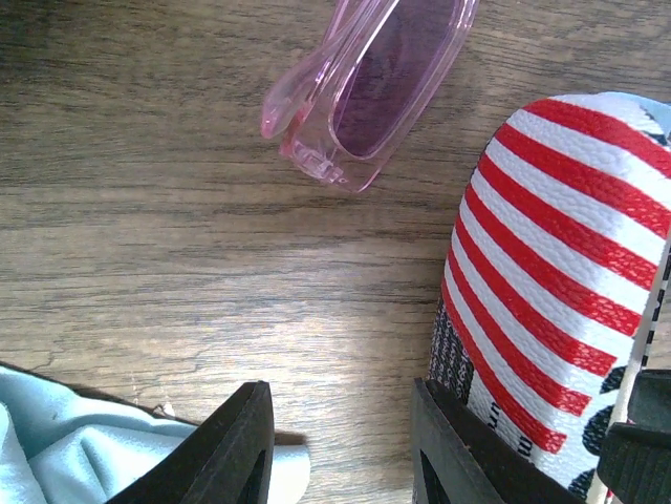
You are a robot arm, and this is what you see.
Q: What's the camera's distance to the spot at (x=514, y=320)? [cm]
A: Around 7.3 cm.
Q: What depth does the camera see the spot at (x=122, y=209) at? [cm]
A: Somewhere near 12.2 cm.
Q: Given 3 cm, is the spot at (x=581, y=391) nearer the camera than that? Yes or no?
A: No
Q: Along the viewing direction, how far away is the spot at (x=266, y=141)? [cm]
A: It's roughly 12.3 cm from the lens.
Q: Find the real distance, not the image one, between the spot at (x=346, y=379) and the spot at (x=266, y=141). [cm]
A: Roughly 8.5 cm.
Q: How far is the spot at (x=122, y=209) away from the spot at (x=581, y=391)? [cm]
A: Straight line: 12.4 cm.
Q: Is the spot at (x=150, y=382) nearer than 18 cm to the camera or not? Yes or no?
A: Yes
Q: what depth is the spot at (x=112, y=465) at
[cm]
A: Approximately 13.3 cm.
